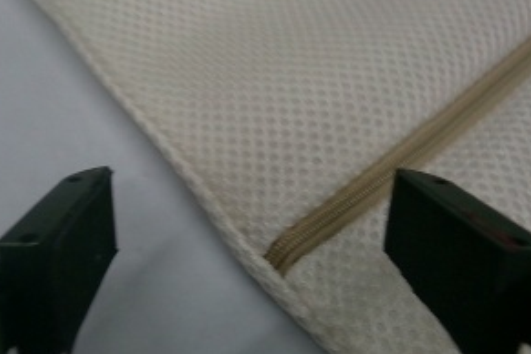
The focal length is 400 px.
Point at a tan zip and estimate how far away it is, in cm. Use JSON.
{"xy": [360, 196], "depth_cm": 12.3}
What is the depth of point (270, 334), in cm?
10.9
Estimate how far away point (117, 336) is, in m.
0.105
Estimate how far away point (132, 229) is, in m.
0.119
